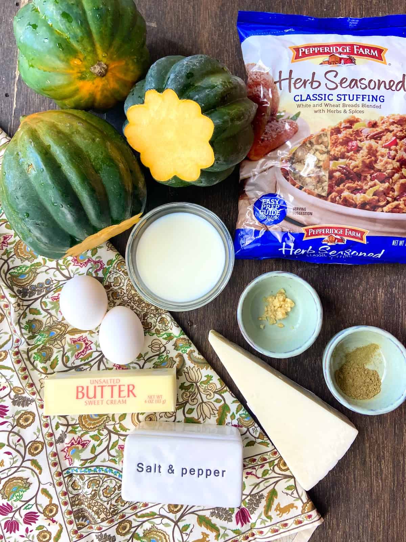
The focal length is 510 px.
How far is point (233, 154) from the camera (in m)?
0.412
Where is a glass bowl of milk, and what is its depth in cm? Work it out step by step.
Location: (180, 257)
Endpoints: (139, 294), (220, 220)
Apparent size = √((220 − 139)² + (294 − 220)²) = 110 px
Real size ≈ 10.1 cm
Distance from the camera = focal length × real size ÷ apparent size = 510 × 10.1 ÷ 110 = 46.8 cm
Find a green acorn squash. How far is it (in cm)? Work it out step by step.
Location: (190, 121)
Endpoints: (172, 57), (207, 185)
Apparent size = √((207 − 172)² + (185 − 57)²) = 133 px
Real size ≈ 10.6 cm
Distance from the camera = focal length × real size ÷ apparent size = 510 × 10.6 ÷ 133 = 40.6 cm
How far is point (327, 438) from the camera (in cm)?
46.2
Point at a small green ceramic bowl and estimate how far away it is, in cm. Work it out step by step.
Location: (292, 324)
Endpoints: (252, 282), (307, 348)
Apparent size = √((307 − 252)² + (348 − 282)²) = 86 px
Real size ≈ 8.1 cm
Distance from the camera = focal length × real size ÷ apparent size = 510 × 8.1 ÷ 86 = 48.0 cm
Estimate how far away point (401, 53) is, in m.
0.452
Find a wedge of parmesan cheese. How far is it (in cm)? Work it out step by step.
Location: (288, 414)
Endpoints: (210, 332), (335, 464)
Apparent size = √((335 − 210)² + (464 − 332)²) = 182 px
Real size ≈ 16.6 cm
Distance from the camera = focal length × real size ÷ apparent size = 510 × 16.6 ÷ 182 = 46.5 cm
